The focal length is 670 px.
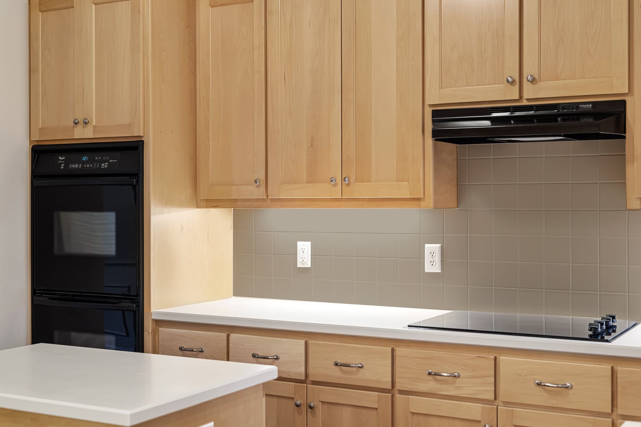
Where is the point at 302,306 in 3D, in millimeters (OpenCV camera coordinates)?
(-85, 440, 3150)

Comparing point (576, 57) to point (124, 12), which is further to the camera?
point (124, 12)

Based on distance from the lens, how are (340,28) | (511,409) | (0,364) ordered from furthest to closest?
(340,28), (511,409), (0,364)

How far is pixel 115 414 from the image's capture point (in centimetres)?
142

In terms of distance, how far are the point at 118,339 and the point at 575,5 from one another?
2330 millimetres

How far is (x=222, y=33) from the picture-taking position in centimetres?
311

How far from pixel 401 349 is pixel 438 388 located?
19 cm

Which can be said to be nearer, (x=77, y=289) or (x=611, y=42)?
(x=611, y=42)

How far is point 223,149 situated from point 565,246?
1.57m

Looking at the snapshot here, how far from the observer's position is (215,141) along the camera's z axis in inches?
123

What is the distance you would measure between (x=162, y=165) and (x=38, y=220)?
27.4 inches

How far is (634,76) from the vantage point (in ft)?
7.67

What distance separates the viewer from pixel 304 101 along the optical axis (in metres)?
2.93

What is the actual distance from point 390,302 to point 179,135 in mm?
1262

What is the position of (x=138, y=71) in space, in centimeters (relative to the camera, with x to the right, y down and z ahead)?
(-82, -64, 302)

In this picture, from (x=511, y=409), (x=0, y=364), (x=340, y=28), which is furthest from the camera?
(x=340, y=28)

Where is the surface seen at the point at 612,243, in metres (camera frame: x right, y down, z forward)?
(1.17, 0.12, 2.68)

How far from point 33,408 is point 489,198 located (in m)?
2.01

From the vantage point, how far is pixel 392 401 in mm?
2498

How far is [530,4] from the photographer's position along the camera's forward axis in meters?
2.48

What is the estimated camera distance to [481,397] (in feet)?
7.65

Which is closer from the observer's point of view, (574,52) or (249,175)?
(574,52)

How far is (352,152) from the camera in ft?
9.27
